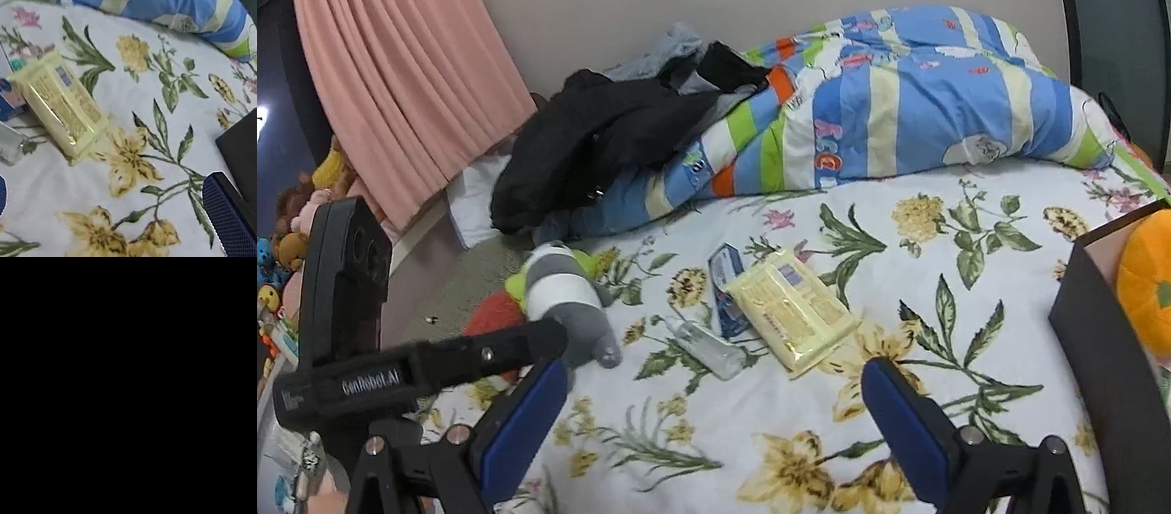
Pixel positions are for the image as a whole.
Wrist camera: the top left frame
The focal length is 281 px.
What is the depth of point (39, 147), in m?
0.361
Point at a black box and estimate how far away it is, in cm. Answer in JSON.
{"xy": [253, 147], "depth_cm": 44.3}
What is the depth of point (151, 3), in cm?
59.2
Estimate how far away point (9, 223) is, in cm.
28.3
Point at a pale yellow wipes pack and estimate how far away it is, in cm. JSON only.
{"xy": [62, 104], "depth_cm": 37.8}
